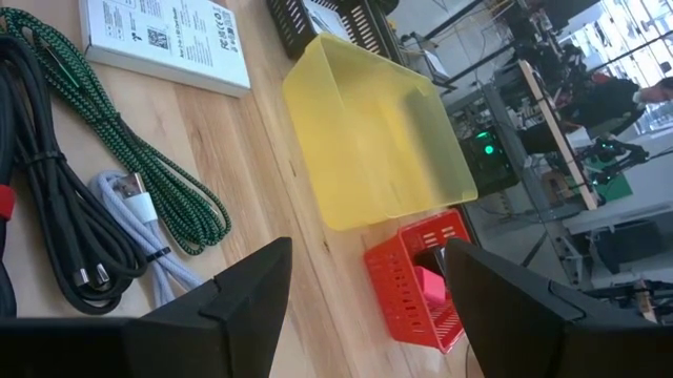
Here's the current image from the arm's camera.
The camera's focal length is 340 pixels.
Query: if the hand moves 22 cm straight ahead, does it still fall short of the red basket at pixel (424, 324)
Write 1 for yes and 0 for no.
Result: 0
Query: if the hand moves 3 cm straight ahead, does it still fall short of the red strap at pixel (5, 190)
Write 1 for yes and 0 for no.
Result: 1
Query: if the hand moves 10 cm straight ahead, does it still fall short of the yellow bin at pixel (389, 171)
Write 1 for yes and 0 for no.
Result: 1
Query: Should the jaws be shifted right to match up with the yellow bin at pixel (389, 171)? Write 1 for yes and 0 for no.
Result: 1
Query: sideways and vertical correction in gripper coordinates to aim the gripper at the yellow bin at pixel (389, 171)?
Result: 5.6 cm right, 7.9 cm down
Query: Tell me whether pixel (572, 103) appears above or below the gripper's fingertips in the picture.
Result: Above
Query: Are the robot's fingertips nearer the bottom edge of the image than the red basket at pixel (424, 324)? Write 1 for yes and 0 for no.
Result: 0
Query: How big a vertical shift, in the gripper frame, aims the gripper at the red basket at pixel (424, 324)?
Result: 15.9 cm down
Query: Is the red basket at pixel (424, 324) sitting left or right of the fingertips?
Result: Right
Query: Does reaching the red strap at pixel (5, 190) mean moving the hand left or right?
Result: Left
